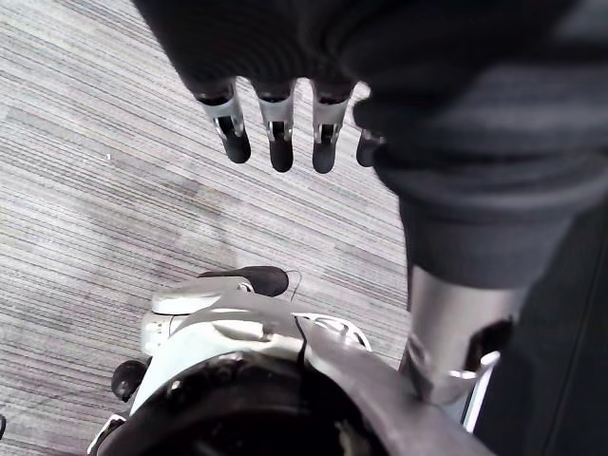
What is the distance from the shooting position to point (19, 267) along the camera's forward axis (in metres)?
0.472

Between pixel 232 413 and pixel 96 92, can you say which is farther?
pixel 96 92

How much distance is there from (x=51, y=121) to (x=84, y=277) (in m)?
0.272

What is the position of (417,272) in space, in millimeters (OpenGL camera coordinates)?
(27, -9, -73)

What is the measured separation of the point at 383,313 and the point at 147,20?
25.56 inches

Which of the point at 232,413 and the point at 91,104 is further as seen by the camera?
the point at 91,104

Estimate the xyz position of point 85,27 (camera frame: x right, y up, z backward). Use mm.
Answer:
(-400, 367, -500)

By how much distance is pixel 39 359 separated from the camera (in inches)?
18.76

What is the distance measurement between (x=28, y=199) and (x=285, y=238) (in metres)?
0.440

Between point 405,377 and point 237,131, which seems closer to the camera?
point 405,377

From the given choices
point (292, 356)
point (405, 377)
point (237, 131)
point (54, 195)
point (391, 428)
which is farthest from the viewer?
point (54, 195)

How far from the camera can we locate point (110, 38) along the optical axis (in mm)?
511

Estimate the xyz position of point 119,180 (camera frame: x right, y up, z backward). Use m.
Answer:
(-0.344, 0.098, -0.513)

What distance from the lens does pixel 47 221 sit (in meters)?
0.484

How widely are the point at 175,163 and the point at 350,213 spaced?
1.190 ft

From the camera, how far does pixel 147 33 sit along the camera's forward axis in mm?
529

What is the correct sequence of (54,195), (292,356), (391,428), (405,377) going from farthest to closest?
(54,195) > (292,356) > (405,377) > (391,428)

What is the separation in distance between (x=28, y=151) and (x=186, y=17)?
24.01 inches

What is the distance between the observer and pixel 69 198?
1.617 ft

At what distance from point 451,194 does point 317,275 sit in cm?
56.1

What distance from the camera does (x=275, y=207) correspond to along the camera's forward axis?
0.590 metres

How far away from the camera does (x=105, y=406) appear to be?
50.1 centimetres

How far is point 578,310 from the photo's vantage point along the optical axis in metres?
0.674
